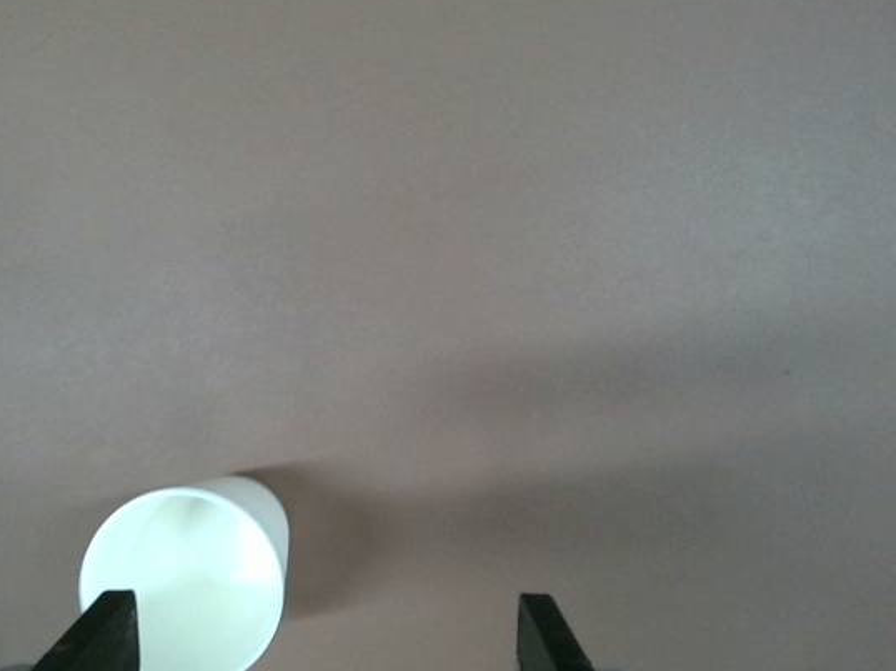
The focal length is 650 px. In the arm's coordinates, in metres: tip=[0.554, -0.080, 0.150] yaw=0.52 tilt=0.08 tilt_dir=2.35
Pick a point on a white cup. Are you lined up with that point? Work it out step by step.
White cup: pixel (202, 548)
Where the gripper would land: (355, 506)
Offset right in the image ~ -0.077 m
Offset up in the image ~ -0.019 m
Image right, in the arm's axes = (cos(yaw), sin(yaw)) = (cos(0.52), sin(0.52)) = (0.868, 0.497)
Image up, in the arm's axes = (-sin(yaw), cos(yaw)) = (-0.497, 0.868)
Move = offset right * image right + offset up * image up = -0.077 * (0.868, 0.497) + (-0.019) * (-0.497, 0.868) = (-0.057, -0.055) m
Target = tip + move = (0.554, -0.080) + (-0.057, -0.055) = (0.497, -0.135) m
Distance to move = sqrt((-0.057)**2 + (-0.055)**2) = 0.079 m
Lined up (within 0.02 m)? 0.079 >= 0.02, so no
